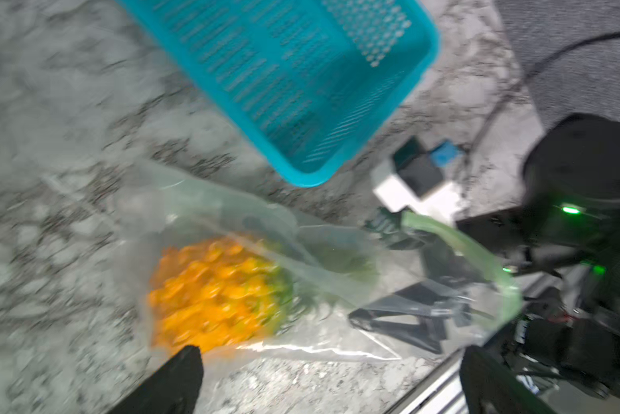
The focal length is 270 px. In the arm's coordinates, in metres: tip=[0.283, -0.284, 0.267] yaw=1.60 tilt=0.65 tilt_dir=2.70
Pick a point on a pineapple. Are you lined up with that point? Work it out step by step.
Pineapple: pixel (216, 293)
Going straight down, the gripper lands at: (268, 282)
Offset right in the picture ~ -0.044 m
Offset up in the picture ~ -0.006 m
Picture right, in the arm's axes = (cos(yaw), sin(yaw)) = (cos(1.60), sin(1.60)) = (-0.029, 1.000)
Picture up, in the arm's axes = (-sin(yaw), cos(yaw)) = (-1.000, -0.029)
Move = offset right * picture right + offset up * picture up = -0.044 * (-0.029, 1.000) + (-0.006) * (-1.000, -0.029) = (0.007, -0.044) m
New position = tip + move = (0.283, -0.284) + (0.007, -0.044) = (0.290, -0.328) m
Length of the move = sqrt(0.007**2 + (-0.044)**2) = 0.045 m
Lined up (within 0.02 m)? 0.045 >= 0.02, so no
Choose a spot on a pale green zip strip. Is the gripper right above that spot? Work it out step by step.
Pale green zip strip: pixel (469, 248)
Going straight down, the gripper lands at: (268, 282)
Offset right in the picture ~ 0.123 m
Offset up in the picture ~ 0.031 m
Picture right, in the arm's axes = (cos(yaw), sin(yaw)) = (cos(1.60), sin(1.60)) = (-0.029, 1.000)
Picture up, in the arm's axes = (-sin(yaw), cos(yaw)) = (-1.000, -0.029)
Move = offset right * picture right + offset up * picture up = 0.123 * (-0.029, 1.000) + 0.031 * (-1.000, -0.029) = (-0.035, 0.122) m
New position = tip + move = (0.283, -0.284) + (-0.035, 0.122) = (0.248, -0.162) m
Length of the move = sqrt((-0.035)**2 + 0.122**2) = 0.127 m
Lined up (within 0.02 m)? 0.127 >= 0.02, so no
